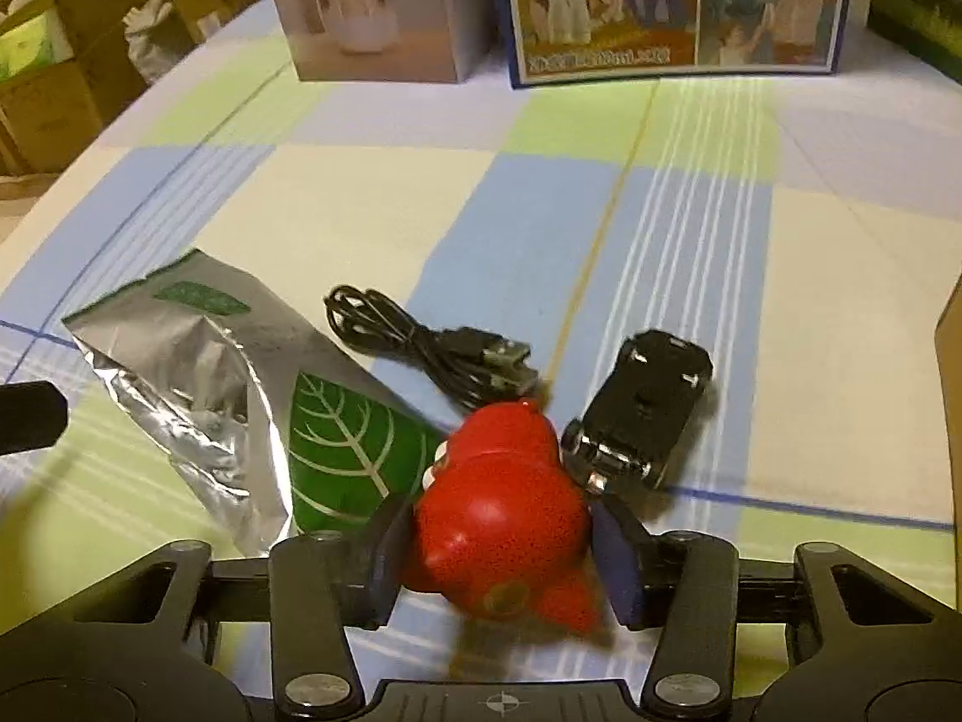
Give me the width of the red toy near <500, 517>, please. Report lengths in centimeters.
Around 3.5 centimeters across.
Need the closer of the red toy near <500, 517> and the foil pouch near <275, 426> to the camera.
The red toy is nearer.
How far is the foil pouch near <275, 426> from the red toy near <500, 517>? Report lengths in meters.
Roughly 0.095 meters in a straight line.
